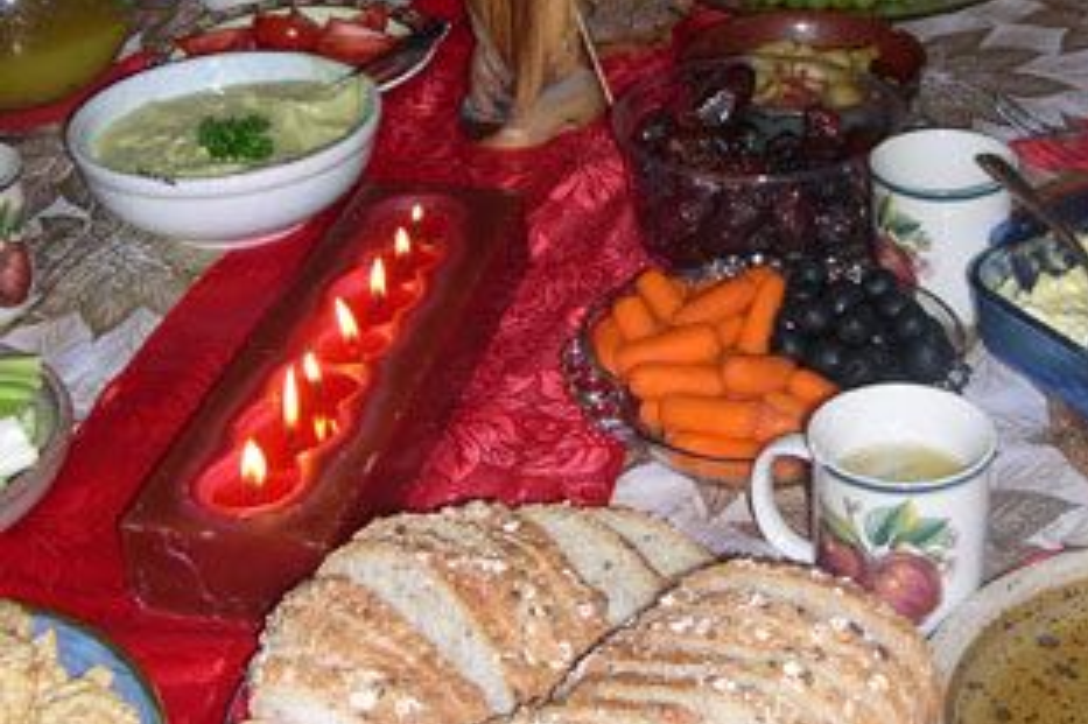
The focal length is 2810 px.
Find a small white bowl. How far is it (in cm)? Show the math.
Pixel: (222, 194)
Edge pixels: (75, 159), (369, 155)
Size in the image = sqrt((369 - 75)**2 + (159 - 155)**2) = 294 px
Physical size ~ 16.7 cm
Depth = focal length * physical size / size in the image = 2810 * 16.7 / 294 = 159.6 cm
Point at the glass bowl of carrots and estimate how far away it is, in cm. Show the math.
Pixel: (715, 362)
Edge pixels: (568, 382), (960, 327)
Size in the image = sqrt((960 - 568)**2 + (382 - 327)**2) = 396 px
Physical size ~ 20.4 cm
Depth = focal length * physical size / size in the image = 2810 * 20.4 / 396 = 144.8 cm
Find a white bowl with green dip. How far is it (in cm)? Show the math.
Pixel: (225, 145)
Edge pixels: (78, 162), (376, 127)
Size in the image = sqrt((376 - 78)**2 + (162 - 127)**2) = 300 px
Physical size ~ 17.4 cm
Depth = focal length * physical size / size in the image = 2810 * 17.4 / 300 = 163.0 cm
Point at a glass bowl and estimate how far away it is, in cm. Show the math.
Pixel: (711, 466)
Edge pixels: (578, 403), (956, 320)
Size in the image = sqrt((956 - 578)**2 + (403 - 320)**2) = 387 px
Physical size ~ 20.2 cm
Depth = focal length * physical size / size in the image = 2810 * 20.2 / 387 = 146.7 cm
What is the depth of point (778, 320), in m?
1.459
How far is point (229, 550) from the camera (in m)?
1.323
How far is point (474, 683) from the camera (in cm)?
122.8
